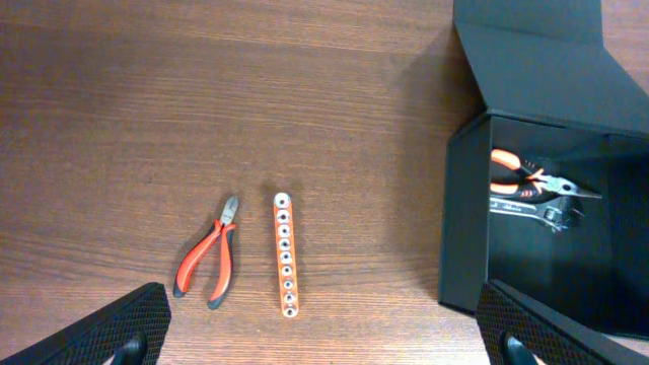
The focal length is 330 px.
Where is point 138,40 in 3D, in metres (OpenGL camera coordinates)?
(-0.217, 0.166, -0.377)

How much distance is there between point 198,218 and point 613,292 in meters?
0.453

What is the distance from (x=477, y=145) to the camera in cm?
32.3

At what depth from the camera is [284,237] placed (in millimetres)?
324

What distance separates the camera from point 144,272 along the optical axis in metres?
0.324

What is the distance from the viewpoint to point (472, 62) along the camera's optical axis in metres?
0.354

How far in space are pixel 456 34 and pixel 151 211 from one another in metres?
0.415

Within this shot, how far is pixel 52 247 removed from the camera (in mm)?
322

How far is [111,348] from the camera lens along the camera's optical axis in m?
0.071

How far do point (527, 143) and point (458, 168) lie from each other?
8.0cm

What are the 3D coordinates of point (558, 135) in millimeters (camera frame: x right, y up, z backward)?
(232, 48, -326)

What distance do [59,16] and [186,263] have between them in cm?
32.5

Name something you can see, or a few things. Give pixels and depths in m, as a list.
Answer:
- orange bit rail (284, 256): 0.323 m

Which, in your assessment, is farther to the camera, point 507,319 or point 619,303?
point 619,303

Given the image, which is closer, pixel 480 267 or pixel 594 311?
pixel 480 267

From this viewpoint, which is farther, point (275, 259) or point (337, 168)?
point (337, 168)

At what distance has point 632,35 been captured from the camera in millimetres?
436

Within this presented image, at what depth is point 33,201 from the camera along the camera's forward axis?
12.98 inches
